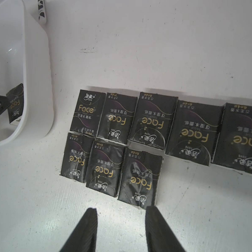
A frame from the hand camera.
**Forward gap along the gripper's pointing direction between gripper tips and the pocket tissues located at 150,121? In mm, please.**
About 93 mm

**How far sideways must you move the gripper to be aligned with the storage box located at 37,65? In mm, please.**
122 mm left

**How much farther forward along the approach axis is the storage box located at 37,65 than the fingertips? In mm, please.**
About 187 mm

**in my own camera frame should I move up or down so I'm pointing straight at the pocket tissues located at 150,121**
Up

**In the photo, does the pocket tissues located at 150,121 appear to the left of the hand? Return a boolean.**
False

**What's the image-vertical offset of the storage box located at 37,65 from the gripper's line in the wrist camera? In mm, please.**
73 mm up

